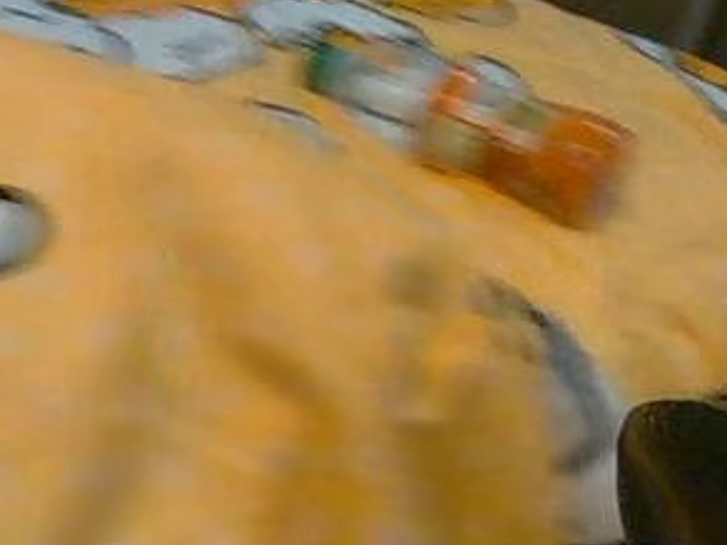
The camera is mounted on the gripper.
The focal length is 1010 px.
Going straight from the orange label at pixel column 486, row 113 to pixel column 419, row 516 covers 281 millimeters.
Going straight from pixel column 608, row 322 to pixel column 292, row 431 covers 185 millimeters.
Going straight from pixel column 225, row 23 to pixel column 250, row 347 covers 433 millimeters.
